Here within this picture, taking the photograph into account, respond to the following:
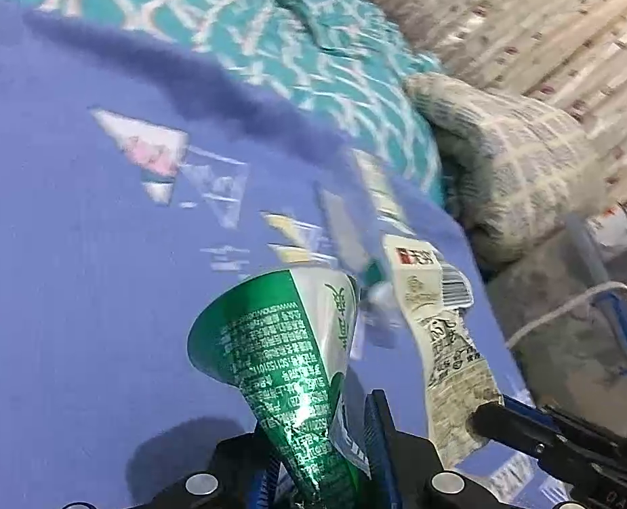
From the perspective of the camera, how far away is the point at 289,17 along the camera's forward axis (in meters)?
0.887

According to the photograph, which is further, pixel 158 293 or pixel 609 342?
pixel 609 342

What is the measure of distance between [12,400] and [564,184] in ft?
3.127

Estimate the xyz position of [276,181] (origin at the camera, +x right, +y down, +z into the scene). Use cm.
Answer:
(-3.7, -7.2, 40.5)

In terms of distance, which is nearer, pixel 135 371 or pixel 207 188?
pixel 135 371

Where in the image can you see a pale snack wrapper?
(447, 345)

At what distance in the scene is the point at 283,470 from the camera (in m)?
0.090

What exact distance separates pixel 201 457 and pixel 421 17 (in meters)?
1.777

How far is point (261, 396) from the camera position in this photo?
0.097 m

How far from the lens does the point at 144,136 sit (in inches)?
12.27

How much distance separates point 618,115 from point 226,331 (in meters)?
1.494

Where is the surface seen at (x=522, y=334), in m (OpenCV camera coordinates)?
(0.404, 0.145, 0.720)

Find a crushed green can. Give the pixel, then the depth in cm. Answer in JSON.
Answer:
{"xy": [291, 366], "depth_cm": 10.0}

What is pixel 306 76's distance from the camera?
0.658m

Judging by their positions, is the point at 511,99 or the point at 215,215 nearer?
the point at 215,215

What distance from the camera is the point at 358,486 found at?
0.087m

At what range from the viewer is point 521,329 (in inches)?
28.46

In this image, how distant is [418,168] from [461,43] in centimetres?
105.2

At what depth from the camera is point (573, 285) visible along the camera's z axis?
0.655 m
